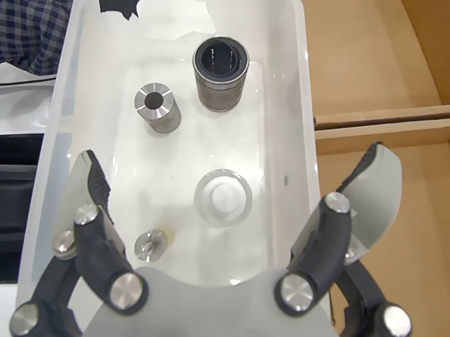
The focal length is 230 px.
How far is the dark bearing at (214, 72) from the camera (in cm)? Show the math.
Real span ≈ 4.8 cm
Endpoints: (193, 67), (245, 80)
Apparent span = √((245 - 193)² + (80 - 67)²) = 54 px
Depth = focal length × real span / apparent span = 230 × 4.8 / 54 = 20.4 cm
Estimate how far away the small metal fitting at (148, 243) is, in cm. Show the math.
Real span ≈ 2.5 cm
Endpoints: (140, 235), (161, 255)
Apparent span = √((161 - 140)² + (255 - 235)²) = 29 px
Depth = focal length × real span / apparent span = 230 × 2.5 / 29 = 19.8 cm
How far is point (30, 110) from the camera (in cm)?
48.5
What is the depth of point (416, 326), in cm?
20.8
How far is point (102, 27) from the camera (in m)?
0.221
